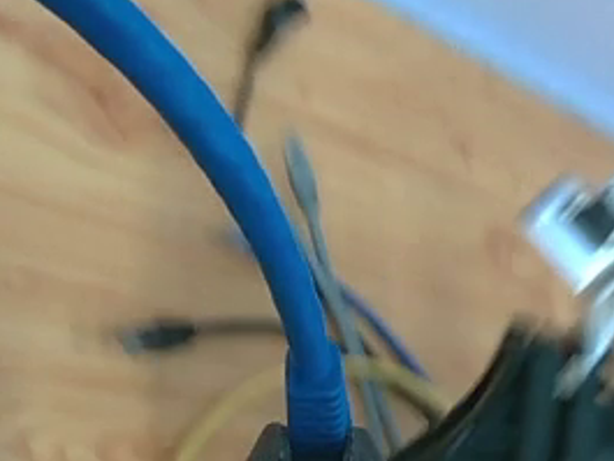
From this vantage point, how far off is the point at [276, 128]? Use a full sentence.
Along the camera's viewing axis, the point at [276, 128] is 528 mm out.
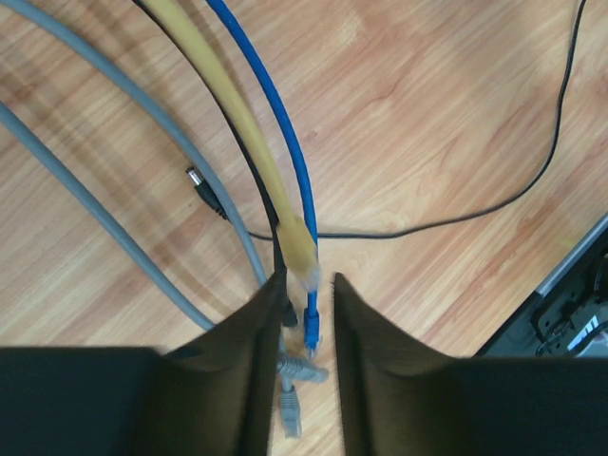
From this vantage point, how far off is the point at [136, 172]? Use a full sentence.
Along the camera's viewing axis, the point at [136, 172] is 192 mm out.
